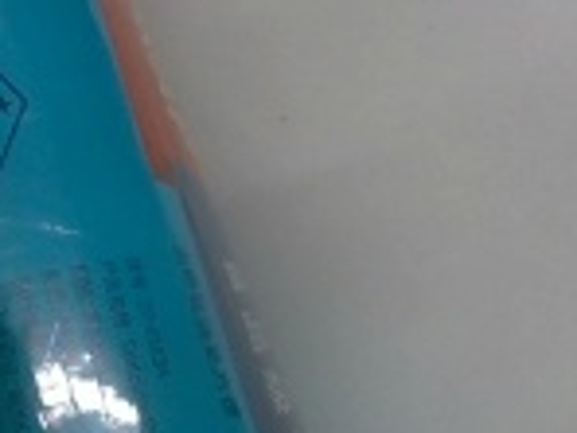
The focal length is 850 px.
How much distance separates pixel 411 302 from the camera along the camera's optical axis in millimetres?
160

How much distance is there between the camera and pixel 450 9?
0.591ft

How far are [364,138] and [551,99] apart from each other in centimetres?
4.0

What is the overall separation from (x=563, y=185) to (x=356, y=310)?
4.9 centimetres

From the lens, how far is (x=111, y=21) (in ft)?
0.42

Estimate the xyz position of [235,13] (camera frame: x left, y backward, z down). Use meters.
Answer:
(0.011, -0.179, -0.043)

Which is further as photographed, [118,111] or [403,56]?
[403,56]

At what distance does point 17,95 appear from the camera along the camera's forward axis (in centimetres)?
11.3

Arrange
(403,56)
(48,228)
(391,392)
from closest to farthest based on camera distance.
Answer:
(48,228)
(391,392)
(403,56)

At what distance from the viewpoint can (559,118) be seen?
17.2cm

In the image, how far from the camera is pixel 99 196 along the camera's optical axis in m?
0.11

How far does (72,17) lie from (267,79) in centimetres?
5.9

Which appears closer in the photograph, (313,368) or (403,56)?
(313,368)

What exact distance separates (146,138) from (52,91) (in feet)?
0.05

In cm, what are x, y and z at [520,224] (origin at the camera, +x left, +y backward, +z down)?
(-4.5, -16.5, 0.1)

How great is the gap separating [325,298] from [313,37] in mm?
56

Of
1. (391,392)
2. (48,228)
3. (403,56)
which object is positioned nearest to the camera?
(48,228)

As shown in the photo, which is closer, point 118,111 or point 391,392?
point 118,111

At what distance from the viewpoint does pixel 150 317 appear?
0.349 feet

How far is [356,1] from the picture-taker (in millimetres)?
181

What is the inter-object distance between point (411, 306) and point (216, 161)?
0.05 metres

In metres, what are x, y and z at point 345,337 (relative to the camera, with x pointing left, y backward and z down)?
(-0.011, -0.158, 0.022)

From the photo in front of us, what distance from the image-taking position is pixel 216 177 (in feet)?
0.55
